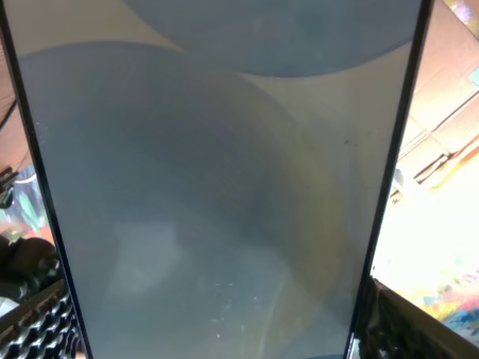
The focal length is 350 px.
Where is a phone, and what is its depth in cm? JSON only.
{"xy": [218, 176], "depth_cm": 7.1}
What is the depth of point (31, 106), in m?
0.065
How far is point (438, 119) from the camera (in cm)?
92.8
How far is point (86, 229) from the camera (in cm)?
7.7
